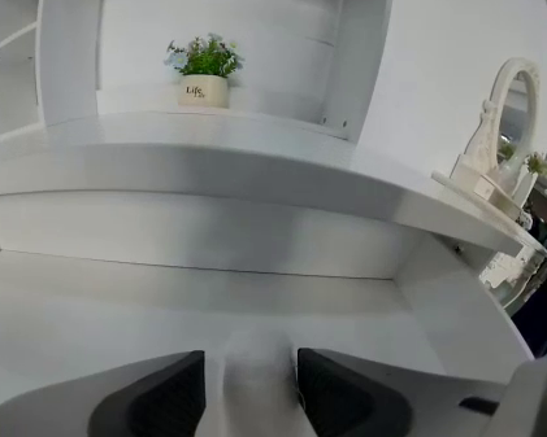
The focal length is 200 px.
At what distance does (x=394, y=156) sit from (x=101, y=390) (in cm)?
58.9

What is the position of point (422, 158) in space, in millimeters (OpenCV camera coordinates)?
(406, -176, 481)

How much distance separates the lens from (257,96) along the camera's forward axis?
1.793 feet

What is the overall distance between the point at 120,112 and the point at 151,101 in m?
0.11

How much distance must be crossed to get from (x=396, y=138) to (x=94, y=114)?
830mm

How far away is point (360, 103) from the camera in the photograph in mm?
407

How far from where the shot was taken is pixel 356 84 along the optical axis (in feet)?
1.38

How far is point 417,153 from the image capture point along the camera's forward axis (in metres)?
0.47

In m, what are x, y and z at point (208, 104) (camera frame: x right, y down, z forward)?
(-0.148, -0.281, 0.440)

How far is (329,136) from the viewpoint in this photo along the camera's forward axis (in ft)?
1.40

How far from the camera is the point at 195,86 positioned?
41.5 cm

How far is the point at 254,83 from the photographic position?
0.54m

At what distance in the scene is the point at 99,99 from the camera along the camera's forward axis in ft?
1.44

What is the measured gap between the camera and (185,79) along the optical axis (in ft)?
1.35

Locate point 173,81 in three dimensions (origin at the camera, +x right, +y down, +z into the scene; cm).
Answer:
(-27.1, -41.0, 48.4)
